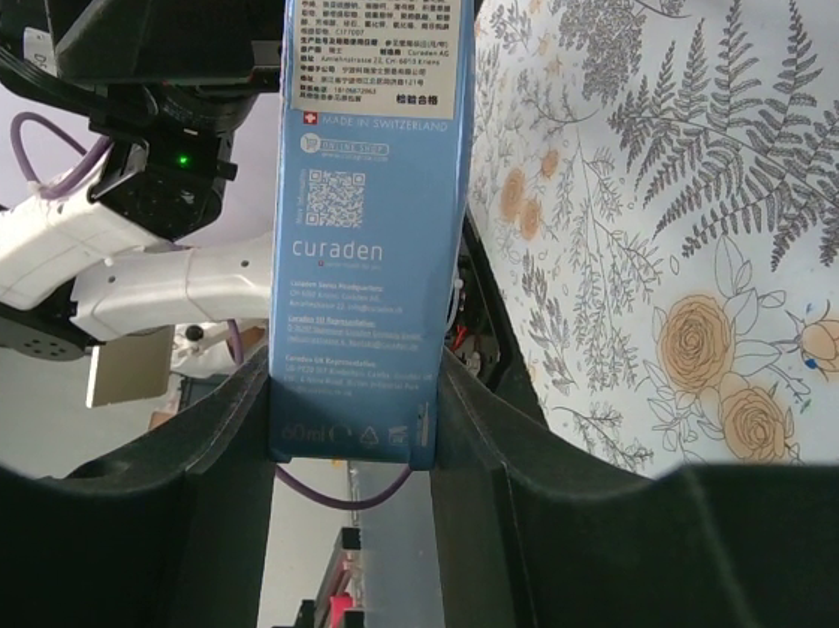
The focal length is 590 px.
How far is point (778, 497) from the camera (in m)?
0.032
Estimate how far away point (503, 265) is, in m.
0.429
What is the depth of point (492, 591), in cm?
6.6
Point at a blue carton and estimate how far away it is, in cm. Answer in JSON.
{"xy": [379, 35], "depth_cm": 11.7}
